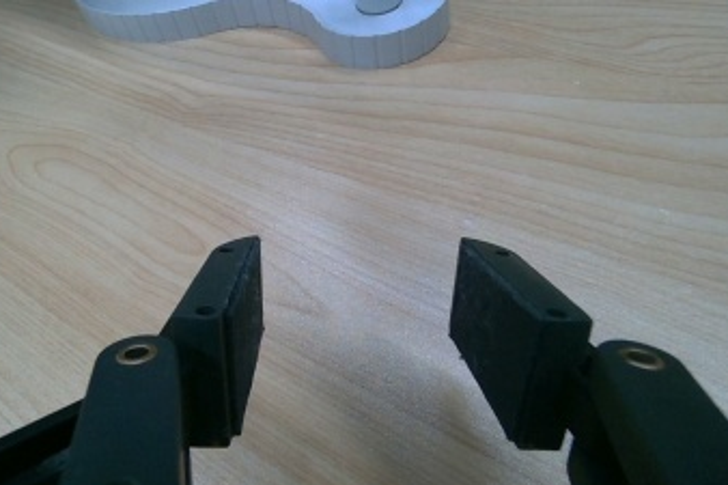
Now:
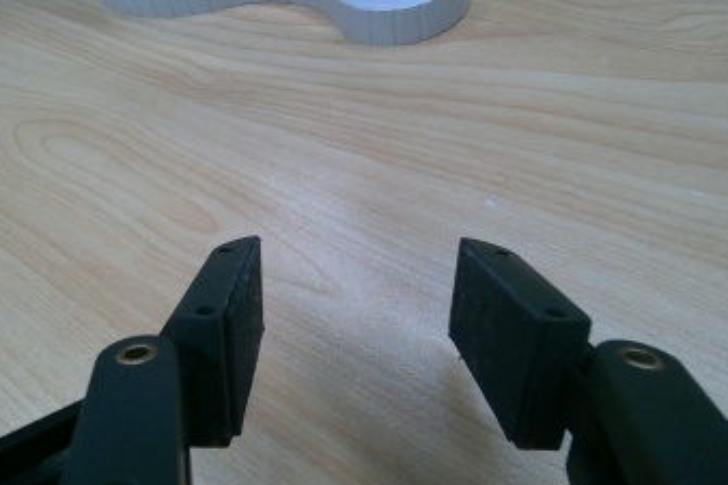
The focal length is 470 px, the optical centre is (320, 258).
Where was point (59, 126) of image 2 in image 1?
[51, 150]
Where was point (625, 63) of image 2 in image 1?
[596, 85]
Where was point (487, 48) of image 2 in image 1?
[466, 71]
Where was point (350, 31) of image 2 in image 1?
[333, 55]
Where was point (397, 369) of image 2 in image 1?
[379, 386]
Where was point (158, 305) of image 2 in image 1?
[148, 325]
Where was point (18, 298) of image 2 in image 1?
[11, 321]
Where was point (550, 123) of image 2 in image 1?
[525, 144]
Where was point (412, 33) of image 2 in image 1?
[393, 57]
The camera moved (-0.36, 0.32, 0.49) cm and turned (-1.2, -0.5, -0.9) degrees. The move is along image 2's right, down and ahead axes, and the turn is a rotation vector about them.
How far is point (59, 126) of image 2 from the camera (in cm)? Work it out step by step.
Match in image 1: (51, 150)
Lens distortion: small
Without the rotation = (51, 150) rotated by (1.2, 0.5, 0.9) degrees = (57, 136)
Disparity in y = 136 − 126 = 10 px
Pixels from centre = 136 − 258 = -122 px
Depth = (focal length × move down − pixels from centre × move ahead) / disparity = (470 × 0.32 − (-122) × 0.49) / 10 = (150.4 − (-59.78)) / 10 = 210.18 / 10 = 21.0 cm
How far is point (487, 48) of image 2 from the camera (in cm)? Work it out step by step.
Match in image 1: (466, 71)
Lens distortion: small
Without the rotation = (466, 71) rotated by (1.2, 0.5, 0.9) degrees = (475, 61)
Disparity in y = 61 − 48 = 13 px
Pixels from centre = 61 − 258 = -197 px
Depth = (focal length × move down − pixels from centre × move ahead) / disparity = (470 × 0.32 − (-197) × 0.49) / 13 = (150.4 − (-96.53)) / 13 = 246.93 / 13 = 19.0 cm
